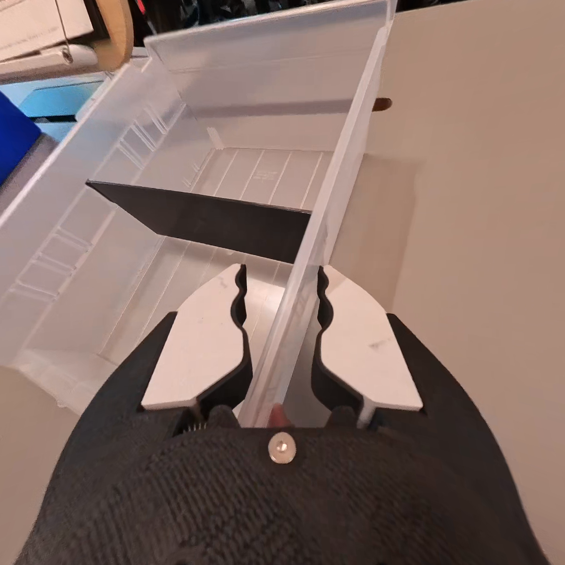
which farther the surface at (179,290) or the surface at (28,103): surface at (28,103)
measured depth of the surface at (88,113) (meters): 0.186
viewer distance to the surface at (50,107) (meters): 0.484
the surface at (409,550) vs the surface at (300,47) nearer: surface at (409,550)
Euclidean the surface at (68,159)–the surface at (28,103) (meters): 0.610
